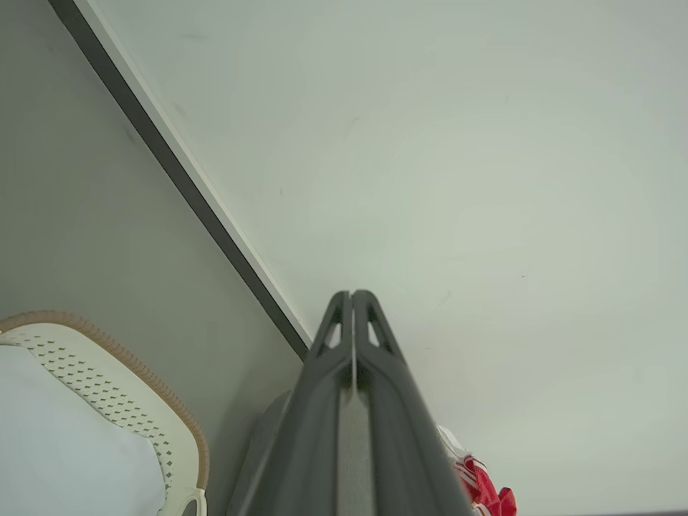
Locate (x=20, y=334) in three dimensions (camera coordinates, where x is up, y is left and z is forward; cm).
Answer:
(-7.1, 30.4, 31.5)

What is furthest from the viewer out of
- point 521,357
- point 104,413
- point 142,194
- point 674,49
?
point 521,357

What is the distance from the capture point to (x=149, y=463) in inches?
16.96

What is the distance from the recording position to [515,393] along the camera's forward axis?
0.956m

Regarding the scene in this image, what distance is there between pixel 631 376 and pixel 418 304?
58.8 centimetres

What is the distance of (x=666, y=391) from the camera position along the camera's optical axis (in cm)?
86.6

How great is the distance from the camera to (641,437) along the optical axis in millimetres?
995

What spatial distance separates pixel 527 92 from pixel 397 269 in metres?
0.393

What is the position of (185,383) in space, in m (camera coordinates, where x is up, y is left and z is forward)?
(-0.223, 0.281, 0.609)

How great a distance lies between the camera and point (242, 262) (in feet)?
2.634

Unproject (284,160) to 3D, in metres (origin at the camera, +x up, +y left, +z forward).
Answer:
(0.181, 0.109, 0.654)

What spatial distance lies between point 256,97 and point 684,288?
909mm

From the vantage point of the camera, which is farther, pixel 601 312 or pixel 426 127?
pixel 601 312

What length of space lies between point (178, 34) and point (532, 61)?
0.542 m

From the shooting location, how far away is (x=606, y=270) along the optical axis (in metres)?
0.692

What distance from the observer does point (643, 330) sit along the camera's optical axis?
2.507 feet

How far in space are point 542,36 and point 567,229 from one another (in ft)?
1.103

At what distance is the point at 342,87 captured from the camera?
0.569 m

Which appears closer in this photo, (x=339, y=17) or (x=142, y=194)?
(x=339, y=17)

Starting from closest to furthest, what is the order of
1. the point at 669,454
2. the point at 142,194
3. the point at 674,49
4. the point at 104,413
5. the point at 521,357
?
1. the point at 104,413
2. the point at 674,49
3. the point at 142,194
4. the point at 521,357
5. the point at 669,454

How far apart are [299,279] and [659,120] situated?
0.710m

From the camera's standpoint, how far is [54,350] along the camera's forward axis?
13.85 inches
